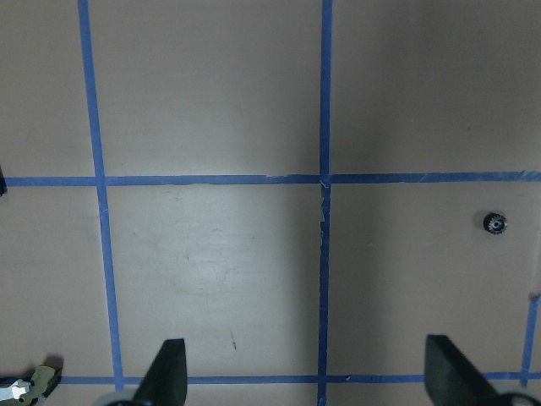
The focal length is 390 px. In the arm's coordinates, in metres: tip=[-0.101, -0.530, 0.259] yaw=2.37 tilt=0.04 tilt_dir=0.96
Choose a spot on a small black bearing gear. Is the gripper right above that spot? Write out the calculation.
Small black bearing gear: pixel (494, 223)
Spot straight below the gripper: (284, 218)
Offset right in the image ≈ 0.228 m
Offset up in the image ≈ -0.010 m
Image right, in the arm's axes = (cos(yaw), sin(yaw)) = (cos(2.37), sin(2.37)) = (-0.717, 0.697)
Image up, in the arm's axes = (-sin(yaw), cos(yaw)) = (-0.697, -0.717)
Move = offset right × image right + offset up × image up = 0.228 × (-0.717, 0.697) + (-0.010) × (-0.697, -0.717) = (-0.157, 0.166) m
Goal = tip + move = (-0.101, -0.530) + (-0.157, 0.166) = (-0.258, -0.364) m
Distance to move = √((-0.157)² + 0.166²) = 0.228 m
Lined up (within 0.02 m)? 0.228 ≥ 0.02, so no
